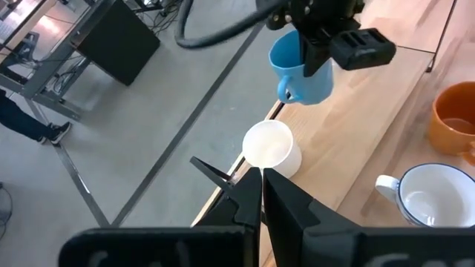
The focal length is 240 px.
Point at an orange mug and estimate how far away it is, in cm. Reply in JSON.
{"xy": [450, 134], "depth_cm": 33.7}
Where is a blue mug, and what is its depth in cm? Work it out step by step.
Location: (309, 89)
Edge pixels: (293, 31), (310, 104)
Size in the image = sqrt((310 - 293)**2 + (104 - 31)**2) = 75 px
Real size ~ 11.9 cm
Distance from the camera = focal length * real size / size in the image = 240 * 11.9 / 75 = 38.1 cm
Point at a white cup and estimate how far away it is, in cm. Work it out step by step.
Location: (271, 149)
Edge pixels: (244, 136), (300, 155)
Size in the image = sqrt((300 - 244)**2 + (155 - 136)**2) = 59 px
Real size ~ 10.1 cm
Distance from the camera = focal length * real size / size in the image = 240 * 10.1 / 59 = 41.1 cm
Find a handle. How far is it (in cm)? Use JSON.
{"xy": [387, 185], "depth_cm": 32.7}
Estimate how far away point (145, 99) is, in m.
2.289
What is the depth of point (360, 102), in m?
0.449
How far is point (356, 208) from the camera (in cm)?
41.9
